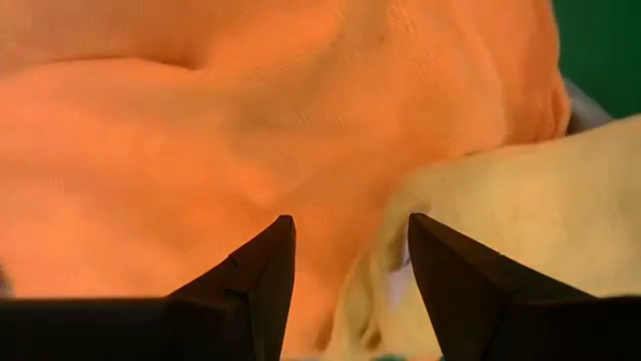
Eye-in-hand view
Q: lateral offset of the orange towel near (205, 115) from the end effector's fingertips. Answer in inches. Around 2.0 in left.
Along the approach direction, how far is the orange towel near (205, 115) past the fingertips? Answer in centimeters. Still 2.2 cm.
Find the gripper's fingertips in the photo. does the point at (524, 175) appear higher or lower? In the photo, the point at (524, 175) appears higher than the gripper's fingertips.
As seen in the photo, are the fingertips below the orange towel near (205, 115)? Yes.
